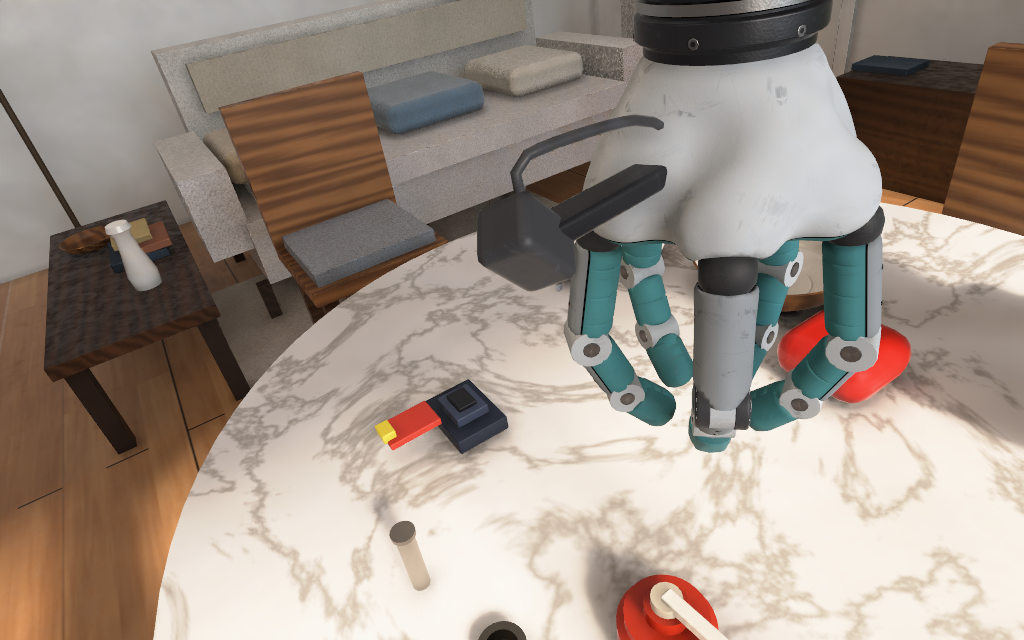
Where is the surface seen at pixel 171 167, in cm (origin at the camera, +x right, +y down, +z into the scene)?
(-135.8, -60.8, 242.0)

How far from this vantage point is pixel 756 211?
0.179 metres

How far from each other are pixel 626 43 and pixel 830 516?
3026mm

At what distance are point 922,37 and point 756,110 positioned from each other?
3.649 m

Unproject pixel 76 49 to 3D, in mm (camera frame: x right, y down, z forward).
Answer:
(-2284, -1419, 3184)

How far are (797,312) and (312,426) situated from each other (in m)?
0.759

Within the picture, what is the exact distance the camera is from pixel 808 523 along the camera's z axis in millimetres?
646

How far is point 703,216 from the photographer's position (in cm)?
18.4

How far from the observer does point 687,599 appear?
0.534m

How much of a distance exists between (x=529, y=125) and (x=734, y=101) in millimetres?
2823

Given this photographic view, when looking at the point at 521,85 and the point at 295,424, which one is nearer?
the point at 295,424

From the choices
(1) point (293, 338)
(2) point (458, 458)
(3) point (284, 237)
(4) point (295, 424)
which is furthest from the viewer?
(1) point (293, 338)

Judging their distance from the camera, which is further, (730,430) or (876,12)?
(876,12)

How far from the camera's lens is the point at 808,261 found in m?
1.036

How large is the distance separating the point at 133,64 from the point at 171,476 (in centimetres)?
256.3

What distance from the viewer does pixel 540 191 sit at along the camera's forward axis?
3.447 meters

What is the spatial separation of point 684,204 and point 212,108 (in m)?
3.209

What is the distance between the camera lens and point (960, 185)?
4.902 feet

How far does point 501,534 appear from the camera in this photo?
0.687m

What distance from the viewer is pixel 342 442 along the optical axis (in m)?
0.848

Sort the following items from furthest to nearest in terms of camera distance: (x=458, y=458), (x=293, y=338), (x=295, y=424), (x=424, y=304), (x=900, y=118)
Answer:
(x=900, y=118) → (x=293, y=338) → (x=424, y=304) → (x=295, y=424) → (x=458, y=458)

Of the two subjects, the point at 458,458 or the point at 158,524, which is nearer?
the point at 458,458

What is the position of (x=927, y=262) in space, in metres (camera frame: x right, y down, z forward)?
(0.693, -0.096, 1.013)
